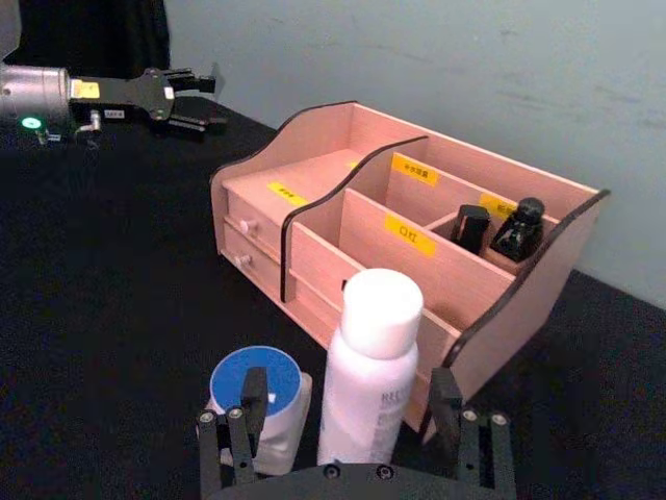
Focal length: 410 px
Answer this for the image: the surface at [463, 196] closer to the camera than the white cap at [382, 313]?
no
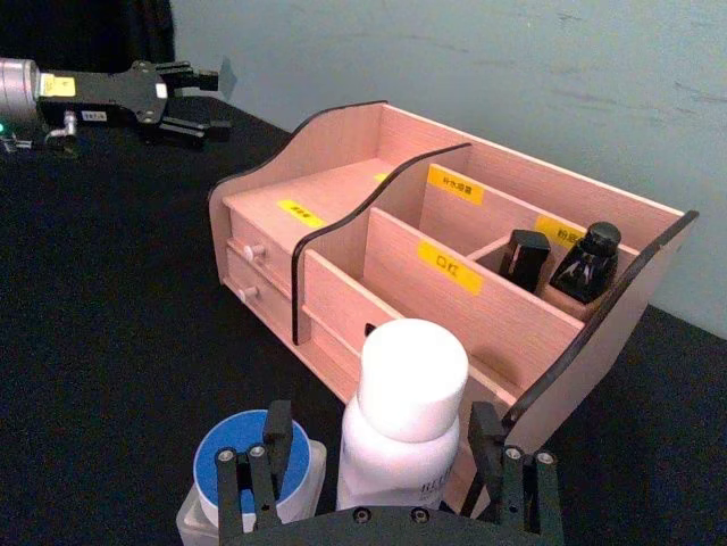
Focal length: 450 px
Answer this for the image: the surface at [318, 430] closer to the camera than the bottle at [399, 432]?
no
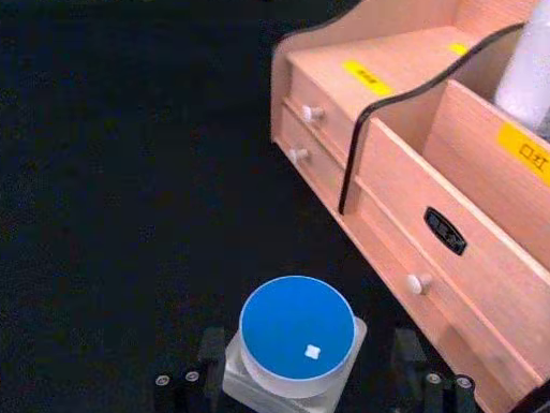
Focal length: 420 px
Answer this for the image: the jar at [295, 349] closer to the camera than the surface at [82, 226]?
yes
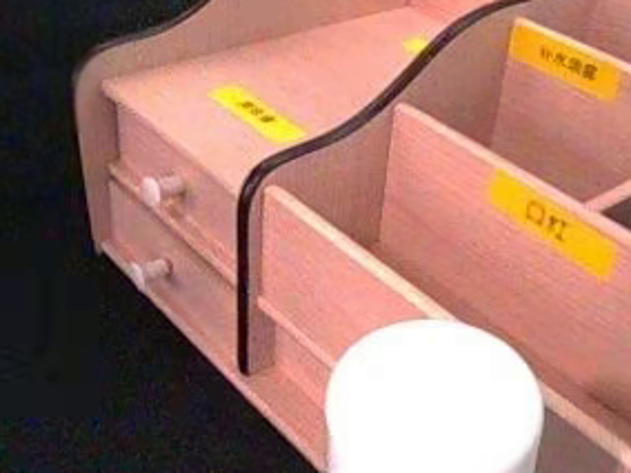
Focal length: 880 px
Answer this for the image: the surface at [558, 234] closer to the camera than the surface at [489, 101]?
yes
